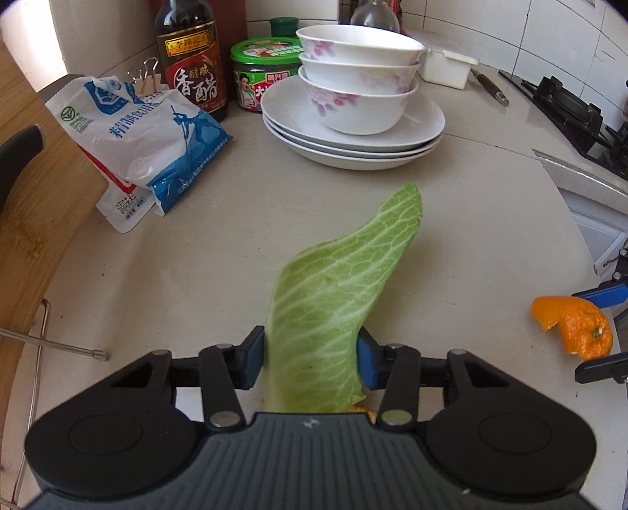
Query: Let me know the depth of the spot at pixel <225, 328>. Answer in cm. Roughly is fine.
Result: Roughly 17 centimetres.
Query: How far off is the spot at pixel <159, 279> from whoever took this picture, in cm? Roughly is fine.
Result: Close to 19 centimetres.
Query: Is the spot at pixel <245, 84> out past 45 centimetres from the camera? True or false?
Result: False.
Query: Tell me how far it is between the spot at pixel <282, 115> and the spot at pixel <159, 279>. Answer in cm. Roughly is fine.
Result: That's roughly 18 centimetres.
